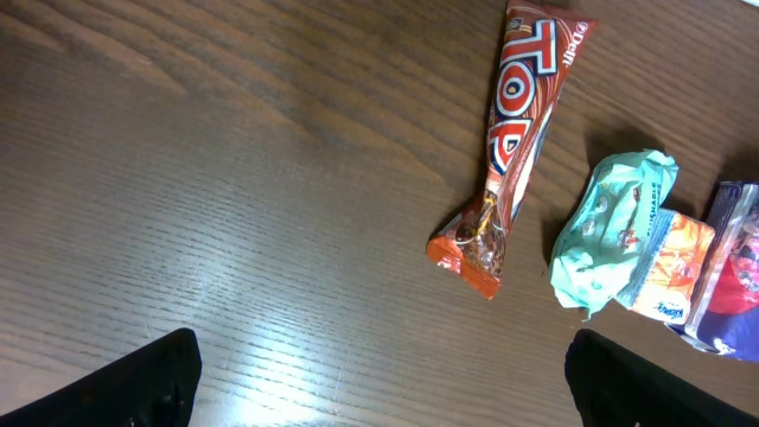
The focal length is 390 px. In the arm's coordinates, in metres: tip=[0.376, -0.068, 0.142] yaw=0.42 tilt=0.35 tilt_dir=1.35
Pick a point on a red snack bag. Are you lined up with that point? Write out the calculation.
Red snack bag: at (547, 31)
Going straight down, the gripper lands at: (330, 228)
Error right in the picture ≈ 0.116 m
Error up in the picture ≈ 0.112 m
Picture right, in the arm's axes = (cos(yaw), sin(yaw)) = (cos(0.42), sin(0.42)) = (0.913, 0.408)
Picture up, in the arm's axes = (-sin(yaw), cos(yaw)) = (-0.408, 0.913)
Move = error right · picture right + error up · picture up = 0.116 · (0.913, 0.408) + 0.112 · (-0.408, 0.913) = (0.060, 0.150) m
Target = tip + move = (0.376, -0.068) + (0.060, 0.150) = (0.436, 0.082) m
Distance to move = √(0.060² + 0.150²) = 0.162 m
Lined up (within 0.02 m)? 0.162 ≥ 0.02, so no
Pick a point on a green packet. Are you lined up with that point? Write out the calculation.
Green packet: at (601, 241)
Going straight down, the gripper lands at: (330, 228)
Error right in the picture ≈ 0.166 m
Error up in the picture ≈ -0.008 m
Picture right, in the arm's axes = (cos(yaw), sin(yaw)) = (cos(0.42), sin(0.42)) = (0.913, 0.408)
Picture up, in the arm's axes = (-sin(yaw), cos(yaw)) = (-0.408, 0.913)
Move = error right · picture right + error up · picture up = 0.166 · (0.913, 0.408) + (-0.008) · (-0.408, 0.913) = (0.155, 0.060) m
Target = tip + move = (0.376, -0.068) + (0.155, 0.060) = (0.531, -0.008) m
Distance to move = √(0.155² + 0.060²) = 0.166 m
Lined up (within 0.02 m)? 0.166 ≥ 0.02, so no
